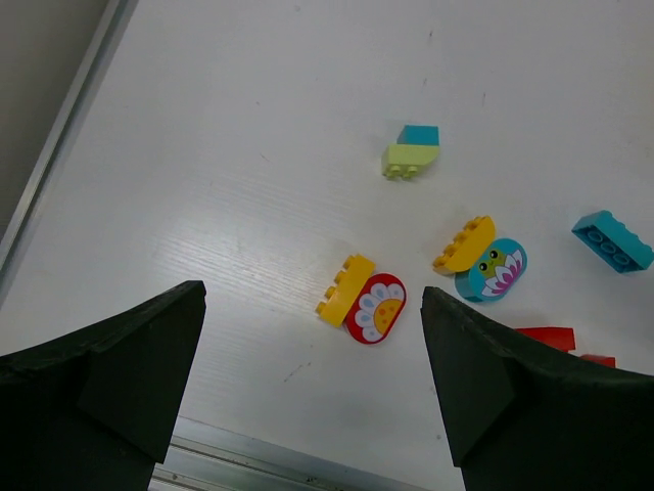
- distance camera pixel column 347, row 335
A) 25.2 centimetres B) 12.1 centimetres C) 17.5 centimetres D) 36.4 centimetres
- D)
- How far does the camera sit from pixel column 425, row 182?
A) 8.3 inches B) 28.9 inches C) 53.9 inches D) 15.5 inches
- D)
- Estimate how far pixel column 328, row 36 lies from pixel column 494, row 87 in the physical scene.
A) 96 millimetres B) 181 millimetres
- B)
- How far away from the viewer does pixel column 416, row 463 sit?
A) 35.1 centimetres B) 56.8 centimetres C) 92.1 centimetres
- A)
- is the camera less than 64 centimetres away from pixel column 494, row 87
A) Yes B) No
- A)
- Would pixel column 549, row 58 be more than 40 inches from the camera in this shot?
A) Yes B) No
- B)
